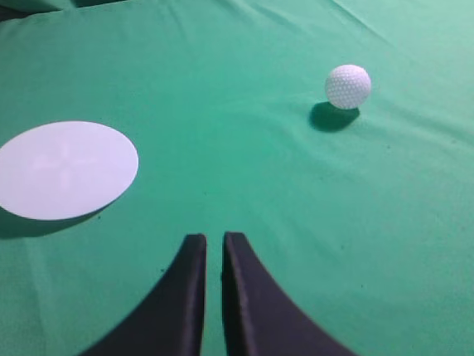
(1) Does the round white plate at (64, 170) sit on the left-hand side of the gripper in this picture?
Solution: yes
(2) how far ahead of the gripper tips is the round white plate along its axis
I need it in centimeters. Number only.
Solution: 21.0
(3) How big is the sideways gap from the hand to the white dimpled ball, and which way? I need it in centimeters. Number only. Count right as positive.
Solution: 11.7
(4) How far is the white dimpled ball beyond where the jaws currently end, along the gripper axis? I need it in centimeters. Number only.
Solution: 25.4
